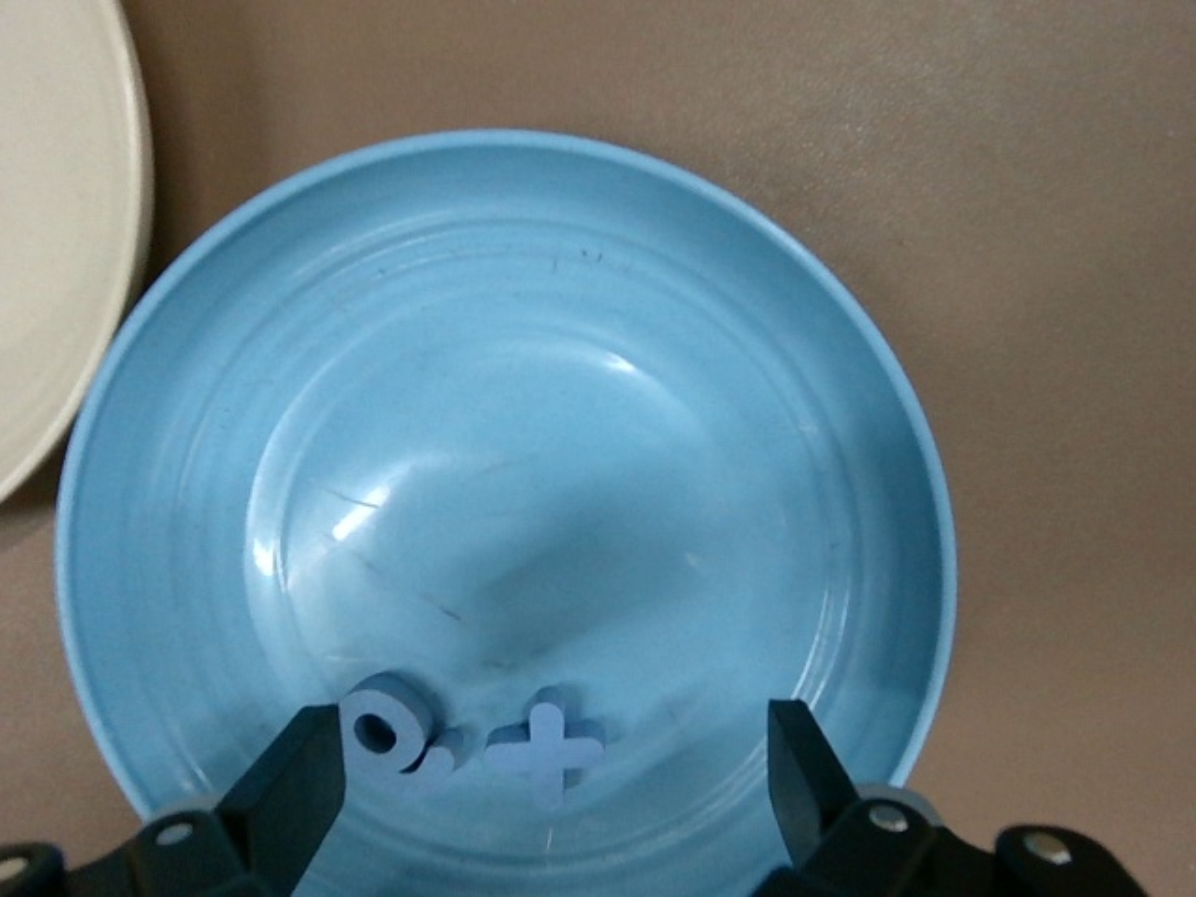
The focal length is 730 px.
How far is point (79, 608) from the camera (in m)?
0.161
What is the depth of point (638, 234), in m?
0.161
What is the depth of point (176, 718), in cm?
17.4
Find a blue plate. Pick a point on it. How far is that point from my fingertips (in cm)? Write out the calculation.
Where the fingertips would meet: pixel (554, 714), depth ≈ 16.4 cm
Blue plate: pixel (496, 415), depth ≈ 17.6 cm
Ahead = object depth − fingertip depth = 17.6 − 16.4 = 1.2 cm
Right of the fingertips ≈ -1.5 cm
Down from the fingertips ≈ -6.8 cm
Straight-line distance = √(ahead² + right² + down²) = √(1.2² + (-1.5)² + (-6.8)²) = 7.1 cm
